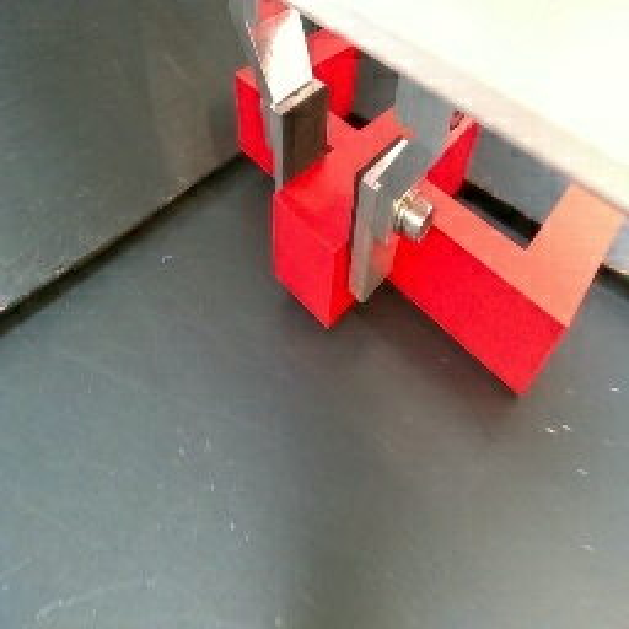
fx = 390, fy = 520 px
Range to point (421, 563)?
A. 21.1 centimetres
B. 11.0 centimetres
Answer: B
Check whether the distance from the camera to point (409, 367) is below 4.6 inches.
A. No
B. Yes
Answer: A
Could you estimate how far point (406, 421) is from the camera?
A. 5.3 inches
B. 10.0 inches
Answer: A
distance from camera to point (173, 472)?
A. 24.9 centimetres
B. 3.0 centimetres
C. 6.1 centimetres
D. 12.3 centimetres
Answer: D
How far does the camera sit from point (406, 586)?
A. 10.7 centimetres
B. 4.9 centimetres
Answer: A
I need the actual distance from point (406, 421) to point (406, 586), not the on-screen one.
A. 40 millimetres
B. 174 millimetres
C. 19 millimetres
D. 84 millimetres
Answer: A
